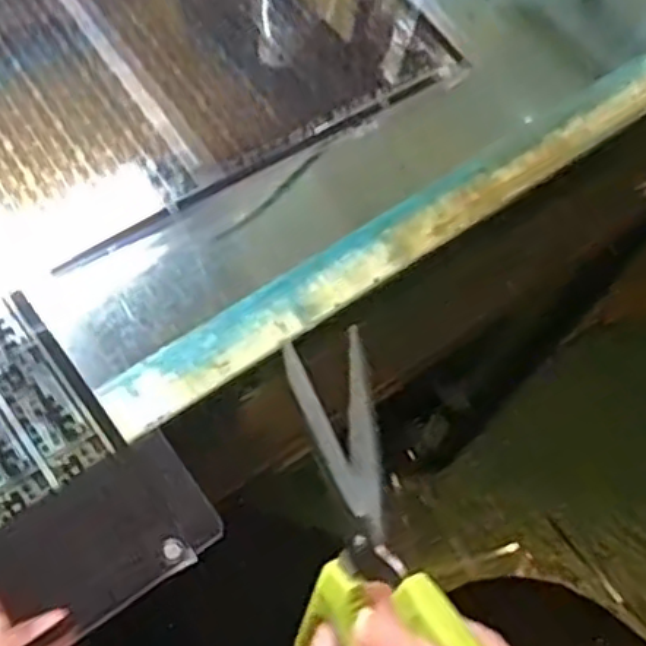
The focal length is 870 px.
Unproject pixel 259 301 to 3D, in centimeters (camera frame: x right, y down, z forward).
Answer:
(-2.4, -0.7, 31.7)

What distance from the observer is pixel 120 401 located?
291 mm

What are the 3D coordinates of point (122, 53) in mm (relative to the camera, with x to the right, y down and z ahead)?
(-83, -110, 354)

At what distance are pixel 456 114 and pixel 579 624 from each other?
1.214 ft

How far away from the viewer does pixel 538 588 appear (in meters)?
0.60

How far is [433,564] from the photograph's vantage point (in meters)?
1.08

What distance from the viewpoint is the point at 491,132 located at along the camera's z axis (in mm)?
680

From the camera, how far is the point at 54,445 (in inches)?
10.81

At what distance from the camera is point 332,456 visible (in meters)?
0.28

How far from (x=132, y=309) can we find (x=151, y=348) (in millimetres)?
16

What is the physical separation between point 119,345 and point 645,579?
0.99m

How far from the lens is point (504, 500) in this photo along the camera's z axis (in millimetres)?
1135

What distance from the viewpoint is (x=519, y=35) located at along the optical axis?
25.59 inches

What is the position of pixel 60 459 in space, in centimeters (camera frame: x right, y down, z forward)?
(-8.5, 4.5, 27.3)

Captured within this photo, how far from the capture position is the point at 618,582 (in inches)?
44.07

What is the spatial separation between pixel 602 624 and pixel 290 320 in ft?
1.27
